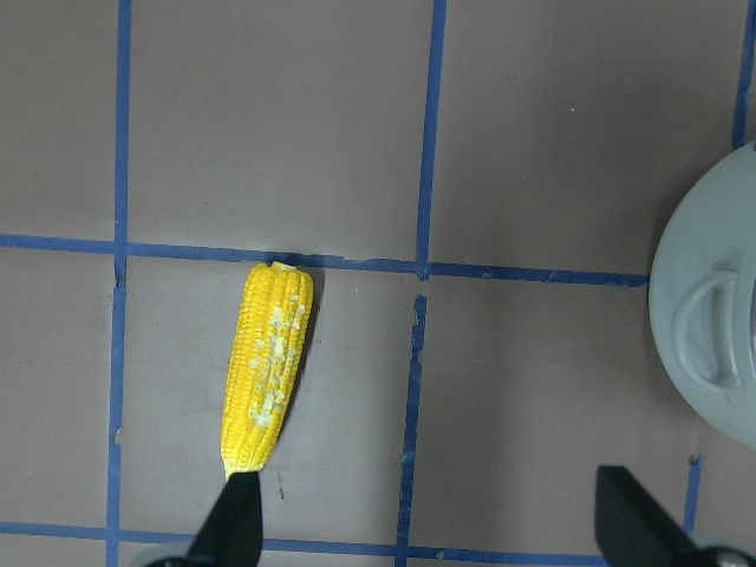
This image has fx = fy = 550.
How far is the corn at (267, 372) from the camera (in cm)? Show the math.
Real span ≈ 4.8 cm
Opposite edges: (229, 365), (294, 378)
Apparent span = √((294 - 229)² + (378 - 365)²) = 66 px
Distance = focal length · real span / apparent span = 550 · 4.8 / 66 = 40.0 cm
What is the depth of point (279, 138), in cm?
42.5
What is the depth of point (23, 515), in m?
0.45
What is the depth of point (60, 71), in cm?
41.9
